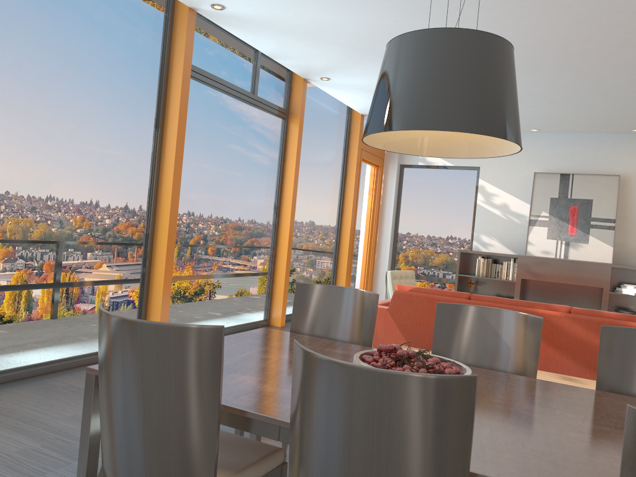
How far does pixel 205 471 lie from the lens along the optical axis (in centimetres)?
157

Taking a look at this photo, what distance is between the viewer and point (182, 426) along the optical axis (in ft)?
5.05

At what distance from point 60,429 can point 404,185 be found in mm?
7676

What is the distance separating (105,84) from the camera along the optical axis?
14.5ft

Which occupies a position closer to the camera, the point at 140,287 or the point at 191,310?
the point at 140,287

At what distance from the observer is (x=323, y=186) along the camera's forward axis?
813cm

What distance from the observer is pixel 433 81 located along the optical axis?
176cm

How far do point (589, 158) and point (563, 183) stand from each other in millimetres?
565

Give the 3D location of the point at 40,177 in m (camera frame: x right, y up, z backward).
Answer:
(-2.01, 0.40, -3.98)

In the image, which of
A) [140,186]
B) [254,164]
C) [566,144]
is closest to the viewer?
[140,186]

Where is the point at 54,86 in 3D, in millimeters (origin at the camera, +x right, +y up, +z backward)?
(-1923, 1073, -4018)

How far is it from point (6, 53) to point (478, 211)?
24.2ft

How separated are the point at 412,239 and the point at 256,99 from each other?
4.52 m

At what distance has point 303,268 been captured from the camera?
25.5ft

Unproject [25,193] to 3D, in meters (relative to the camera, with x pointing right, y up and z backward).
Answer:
(-2.06, 0.28, -3.89)

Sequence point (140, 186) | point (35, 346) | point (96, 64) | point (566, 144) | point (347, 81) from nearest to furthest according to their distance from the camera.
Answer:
point (35, 346) < point (96, 64) < point (140, 186) < point (347, 81) < point (566, 144)

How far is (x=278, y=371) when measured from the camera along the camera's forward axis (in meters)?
2.09

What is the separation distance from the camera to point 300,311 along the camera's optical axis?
2.97 meters

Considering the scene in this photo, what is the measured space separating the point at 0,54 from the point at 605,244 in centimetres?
785

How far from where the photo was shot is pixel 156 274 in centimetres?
499

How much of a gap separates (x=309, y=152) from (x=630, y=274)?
5.03 meters

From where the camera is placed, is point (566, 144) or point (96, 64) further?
point (566, 144)

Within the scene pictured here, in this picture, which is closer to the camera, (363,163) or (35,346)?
(35,346)
